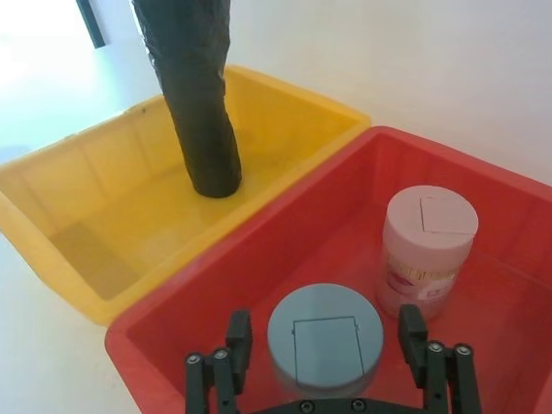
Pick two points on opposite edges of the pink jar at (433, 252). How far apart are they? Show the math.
True size: about 4.6 cm
Edge pixels: (382, 243), (466, 259)
Size in pixels = sqrt((466 - 382)^2 + (259 - 243)^2) = 86 px
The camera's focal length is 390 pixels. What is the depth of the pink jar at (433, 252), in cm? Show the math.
Depth = focal length * true size / size in pixels = 390 * 4.6 / 86 = 20.9 cm
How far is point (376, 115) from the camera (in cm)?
38.8
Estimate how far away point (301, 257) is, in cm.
28.4
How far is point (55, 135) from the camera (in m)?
0.428
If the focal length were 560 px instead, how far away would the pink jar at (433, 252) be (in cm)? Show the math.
Depth = focal length * true size / size in pixels = 560 * 4.6 / 86 = 30.0 cm
